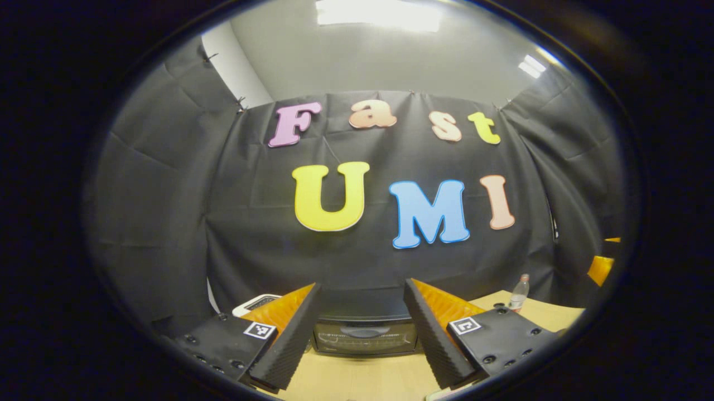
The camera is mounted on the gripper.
Report the depth value at point x=250, y=210. Answer: about 73.6 centimeters
Report the depth value at point x=468, y=195. Answer: about 73.4 centimeters
Report the depth value at point x=408, y=167. Answer: about 78.9 centimeters
Report the depth value at point x=299, y=281. Answer: about 66.9 centimeters
Report the depth value at point x=225, y=234. Answer: about 68.7 centimeters
